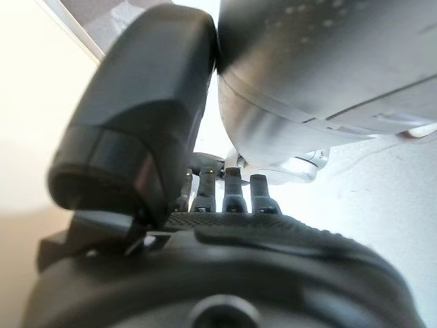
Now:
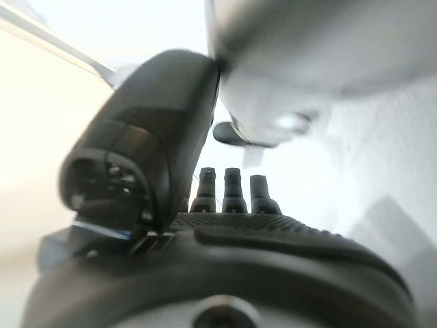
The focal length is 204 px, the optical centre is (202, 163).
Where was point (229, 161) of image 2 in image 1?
hidden
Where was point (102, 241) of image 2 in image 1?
on the gripper
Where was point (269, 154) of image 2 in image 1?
hidden
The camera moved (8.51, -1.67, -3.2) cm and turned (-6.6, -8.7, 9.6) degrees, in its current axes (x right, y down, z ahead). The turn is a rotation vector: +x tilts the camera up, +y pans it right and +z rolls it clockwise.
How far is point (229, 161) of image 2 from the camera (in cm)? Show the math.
In image 1: hidden, so can't triangulate
Estimated depth ≈ 64.8 cm
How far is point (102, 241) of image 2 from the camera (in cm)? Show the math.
In image 1: it moves with the camera, so can't triangulate
Estimated depth ≈ 5.4 cm
